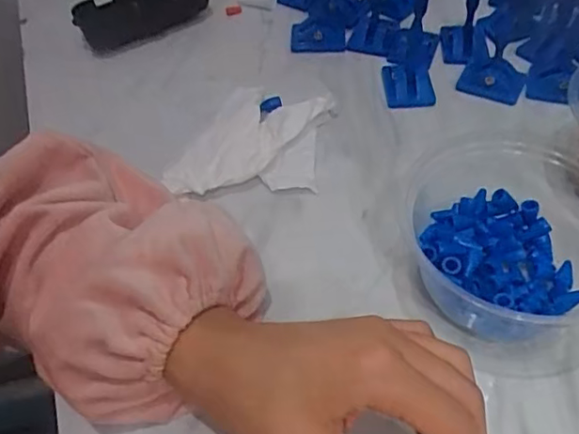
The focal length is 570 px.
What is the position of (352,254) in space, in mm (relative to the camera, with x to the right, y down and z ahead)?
(37, 22, 336)

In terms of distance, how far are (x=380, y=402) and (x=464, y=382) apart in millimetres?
44

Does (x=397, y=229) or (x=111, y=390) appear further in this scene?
(x=397, y=229)

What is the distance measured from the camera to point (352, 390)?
21.9 cm

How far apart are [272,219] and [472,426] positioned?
174 mm

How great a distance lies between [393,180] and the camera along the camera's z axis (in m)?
0.374

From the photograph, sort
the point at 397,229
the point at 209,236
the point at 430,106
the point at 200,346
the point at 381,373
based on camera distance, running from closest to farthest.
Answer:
the point at 381,373 → the point at 200,346 → the point at 209,236 → the point at 397,229 → the point at 430,106

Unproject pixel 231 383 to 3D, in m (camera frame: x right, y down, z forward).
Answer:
(-0.023, 0.067, 0.228)

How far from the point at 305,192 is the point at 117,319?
0.158 meters

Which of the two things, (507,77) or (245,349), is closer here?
(245,349)

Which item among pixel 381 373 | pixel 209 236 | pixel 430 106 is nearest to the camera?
pixel 381 373

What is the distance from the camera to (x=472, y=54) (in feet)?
1.383

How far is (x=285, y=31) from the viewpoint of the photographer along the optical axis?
0.467 m

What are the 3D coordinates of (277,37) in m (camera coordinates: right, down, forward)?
(-0.010, -0.146, 0.463)

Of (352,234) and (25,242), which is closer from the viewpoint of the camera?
(25,242)

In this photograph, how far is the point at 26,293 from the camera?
0.279 m

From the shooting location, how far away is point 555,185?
0.355m

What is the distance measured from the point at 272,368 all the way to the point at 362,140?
0.215 meters

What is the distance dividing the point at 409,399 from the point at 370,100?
260 millimetres

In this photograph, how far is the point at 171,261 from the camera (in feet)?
0.837

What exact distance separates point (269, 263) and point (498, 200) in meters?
0.136

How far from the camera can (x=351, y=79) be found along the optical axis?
44.2 centimetres

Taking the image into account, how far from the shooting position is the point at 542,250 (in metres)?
0.316
